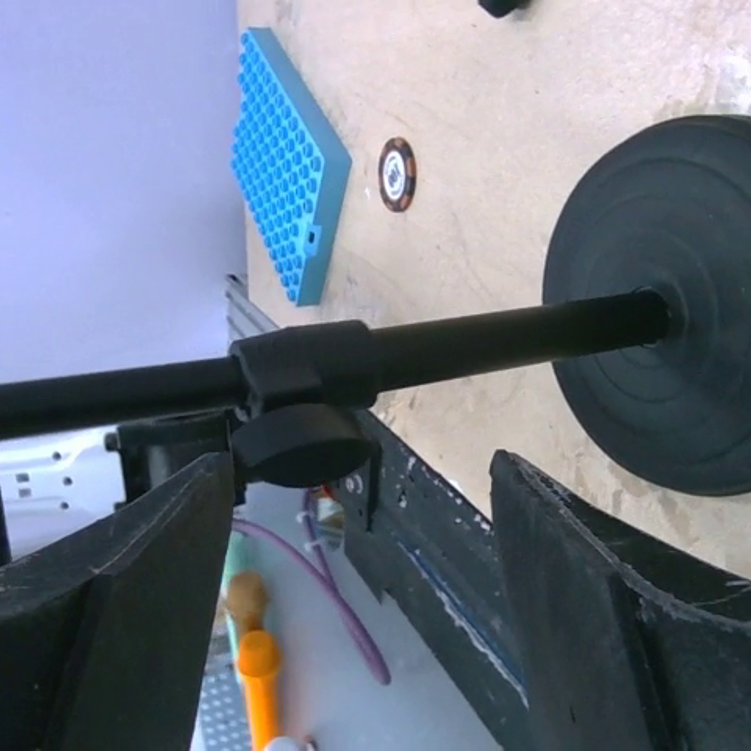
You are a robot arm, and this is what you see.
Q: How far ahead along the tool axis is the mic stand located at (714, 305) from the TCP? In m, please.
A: Around 0.061 m.
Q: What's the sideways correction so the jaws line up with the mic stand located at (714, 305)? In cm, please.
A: 9.8 cm to the right.
